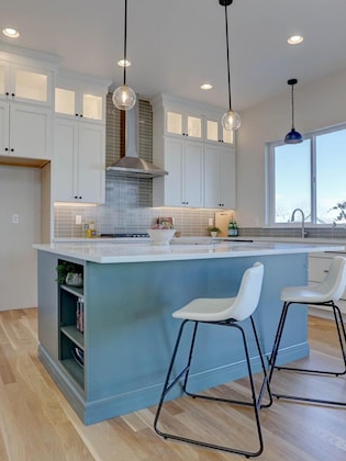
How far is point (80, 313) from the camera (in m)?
2.31
